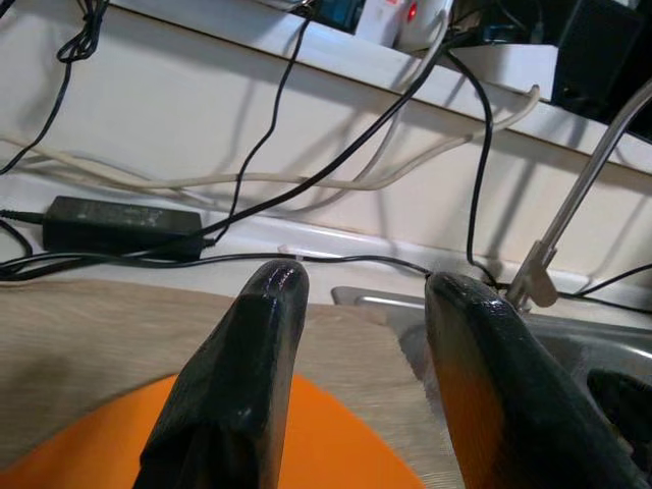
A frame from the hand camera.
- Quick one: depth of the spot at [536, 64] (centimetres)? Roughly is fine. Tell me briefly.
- The spot at [536, 64] sits 40 centimetres from the camera.
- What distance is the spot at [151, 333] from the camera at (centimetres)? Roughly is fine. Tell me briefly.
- In this image, the depth of the spot at [151, 333] is roughly 29 centimetres.
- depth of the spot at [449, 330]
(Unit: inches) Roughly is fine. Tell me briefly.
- From the viewpoint of this photo, the spot at [449, 330] is 3 inches away.
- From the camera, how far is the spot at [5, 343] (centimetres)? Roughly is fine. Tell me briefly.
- The camera is separated from the spot at [5, 343] by 24 centimetres.
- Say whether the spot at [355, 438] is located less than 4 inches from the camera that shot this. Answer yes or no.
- no
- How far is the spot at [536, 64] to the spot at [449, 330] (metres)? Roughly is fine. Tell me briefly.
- The spot at [449, 330] lies at a distance from the spot at [536, 64] of about 0.41 metres.
